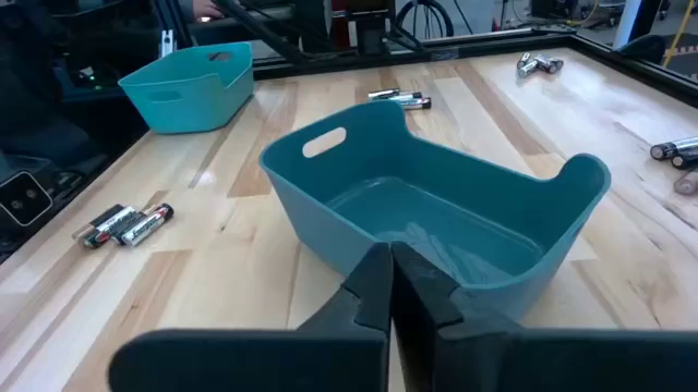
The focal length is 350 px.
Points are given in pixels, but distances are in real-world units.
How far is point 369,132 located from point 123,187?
0.29 m

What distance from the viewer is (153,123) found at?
50.5cm

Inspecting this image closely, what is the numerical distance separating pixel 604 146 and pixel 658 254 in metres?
0.16

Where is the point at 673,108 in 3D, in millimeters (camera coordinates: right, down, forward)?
(378, -107, 414)

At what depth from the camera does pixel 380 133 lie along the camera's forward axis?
329 mm

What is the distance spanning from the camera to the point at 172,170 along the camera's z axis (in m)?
0.43

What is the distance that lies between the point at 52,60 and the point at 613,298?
0.94 metres

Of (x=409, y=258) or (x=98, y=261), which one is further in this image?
(x=98, y=261)

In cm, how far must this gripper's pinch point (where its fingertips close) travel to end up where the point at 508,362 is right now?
6.9

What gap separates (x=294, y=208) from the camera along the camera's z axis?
0.24 m

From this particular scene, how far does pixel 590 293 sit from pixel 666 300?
0.134 feet

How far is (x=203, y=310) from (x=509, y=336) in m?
0.25

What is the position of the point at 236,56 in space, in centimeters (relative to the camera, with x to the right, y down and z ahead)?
(-20.6, -25.1, 62.3)

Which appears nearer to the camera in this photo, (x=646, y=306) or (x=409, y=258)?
(x=409, y=258)

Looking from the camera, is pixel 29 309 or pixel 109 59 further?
pixel 109 59

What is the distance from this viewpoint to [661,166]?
328mm

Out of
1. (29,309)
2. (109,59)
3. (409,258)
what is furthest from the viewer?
(109,59)

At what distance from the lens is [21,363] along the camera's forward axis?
22.9 centimetres

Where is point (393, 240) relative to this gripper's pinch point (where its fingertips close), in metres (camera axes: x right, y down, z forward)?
(0.022, 0.015, 0.172)

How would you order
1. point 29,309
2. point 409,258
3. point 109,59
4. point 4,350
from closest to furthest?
point 409,258, point 4,350, point 29,309, point 109,59

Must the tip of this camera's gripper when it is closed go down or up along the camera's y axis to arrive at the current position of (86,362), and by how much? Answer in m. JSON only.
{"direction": "down", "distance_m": 0.087}

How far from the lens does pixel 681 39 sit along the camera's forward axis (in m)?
2.86

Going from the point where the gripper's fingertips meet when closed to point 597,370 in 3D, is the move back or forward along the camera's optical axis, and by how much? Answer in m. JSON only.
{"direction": "back", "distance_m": 0.074}

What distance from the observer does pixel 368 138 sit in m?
0.33

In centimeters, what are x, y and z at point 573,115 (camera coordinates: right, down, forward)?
(26.9, -10.1, 42.9)

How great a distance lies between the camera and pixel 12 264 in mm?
313

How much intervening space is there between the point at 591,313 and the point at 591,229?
8.3 centimetres
